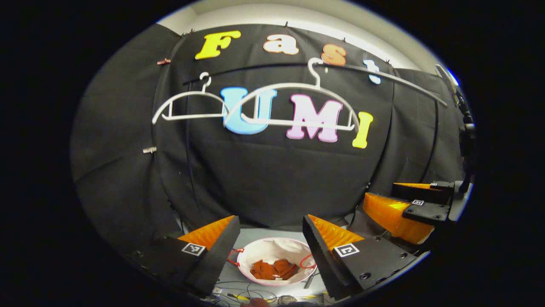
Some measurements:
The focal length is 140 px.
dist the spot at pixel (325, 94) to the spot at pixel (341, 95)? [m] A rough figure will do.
Estimated: 0.13 m.
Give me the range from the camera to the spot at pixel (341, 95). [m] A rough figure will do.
Looks like 0.74 m.
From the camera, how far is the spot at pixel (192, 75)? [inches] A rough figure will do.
Maybe 25 in.
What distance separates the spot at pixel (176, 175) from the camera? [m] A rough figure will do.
The spot at pixel (176, 175) sits about 0.84 m away.
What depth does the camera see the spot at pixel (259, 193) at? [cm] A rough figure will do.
That's 94 cm.
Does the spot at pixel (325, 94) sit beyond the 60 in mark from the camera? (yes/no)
No
